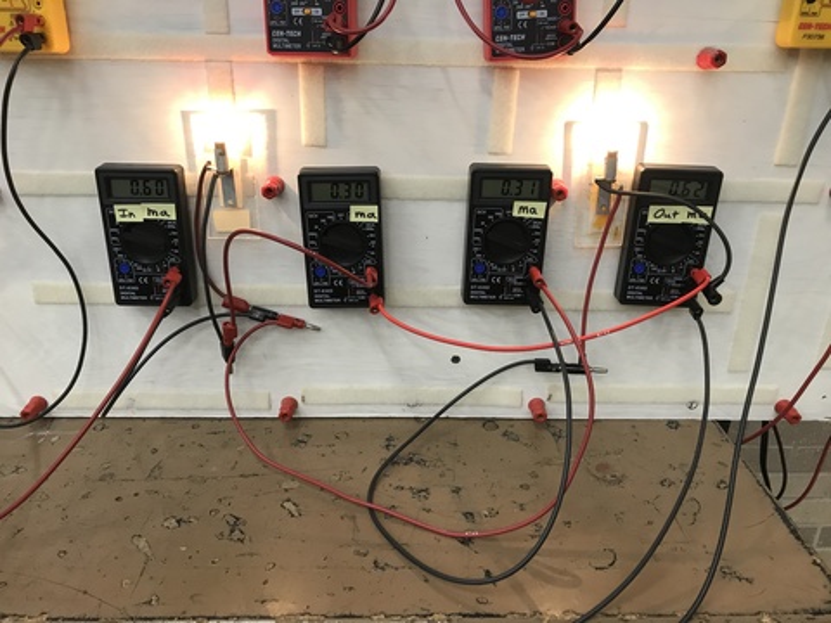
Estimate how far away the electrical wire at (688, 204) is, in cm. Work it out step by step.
Edge pixels: (598, 179), (714, 291)
Actual span ~ 14.1 cm
Span in the image = sqrt((714 - 598)**2 + (291 - 179)**2) = 161 px
Focal length ~ 670 px
Depth = focal length * actual span / span in the image = 670 * 14.1 / 161 = 58.7 cm
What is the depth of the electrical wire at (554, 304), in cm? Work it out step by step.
Edge pixels: (386, 321), (711, 278)
Actual span ~ 29.2 cm
Span in the image = sqrt((711 - 386)**2 + (321 - 278)**2) = 328 px
Depth = focal length * actual span / span in the image = 670 * 29.2 / 328 = 59.6 cm
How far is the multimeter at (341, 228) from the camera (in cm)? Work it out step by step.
Edge pixels: (338, 166), (343, 307)
Actual span ~ 13.0 cm
Span in the image = sqrt((343 - 338)**2 + (307 - 166)**2) = 141 px
Depth = focal length * actual span / span in the image = 670 * 13.0 / 141 = 61.8 cm
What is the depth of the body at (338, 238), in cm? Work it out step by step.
Edge pixels: (338, 166), (344, 307)
Actual span ~ 13.0 cm
Span in the image = sqrt((344 - 338)**2 + (307 - 166)**2) = 141 px
Depth = focal length * actual span / span in the image = 670 * 13.0 / 141 = 61.8 cm
